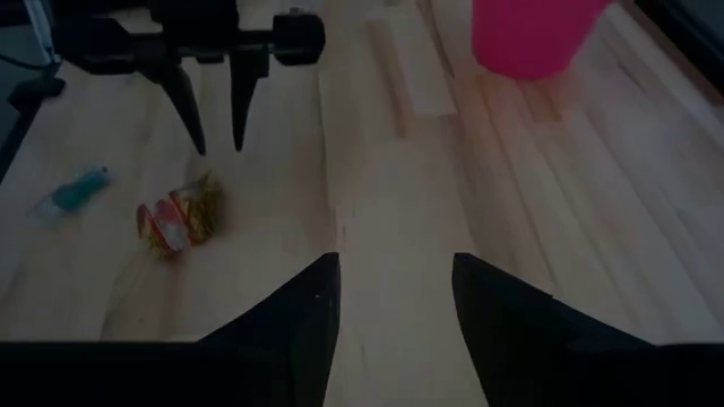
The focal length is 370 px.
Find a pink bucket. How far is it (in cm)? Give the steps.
Location: (528, 32)
Edge pixels: (473, 39), (585, 39)
Span in pixels = 585 - 473 = 112 px
Physical span ≈ 10.6 cm
Depth = focal length × physical span / span in pixels = 370 × 10.6 / 112 = 35.0 cm
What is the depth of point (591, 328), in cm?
6.2
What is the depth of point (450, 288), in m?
0.273
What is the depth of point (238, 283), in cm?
29.0
